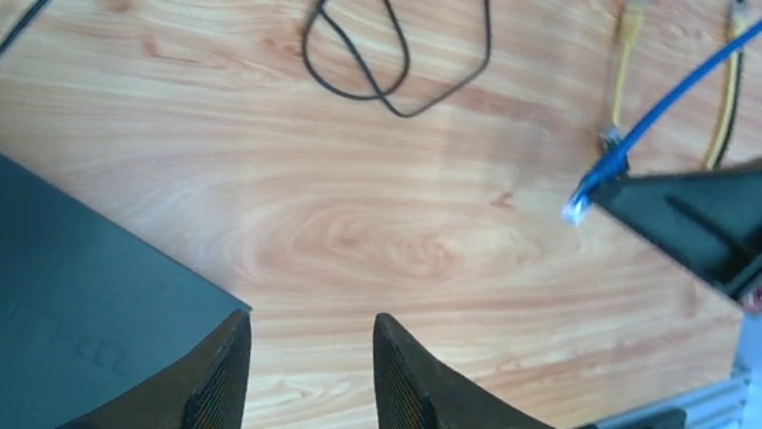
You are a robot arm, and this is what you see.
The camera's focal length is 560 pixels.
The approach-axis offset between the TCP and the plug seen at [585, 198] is 5.3 inches.
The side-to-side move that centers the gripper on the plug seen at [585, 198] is 5.8 inches to the right.
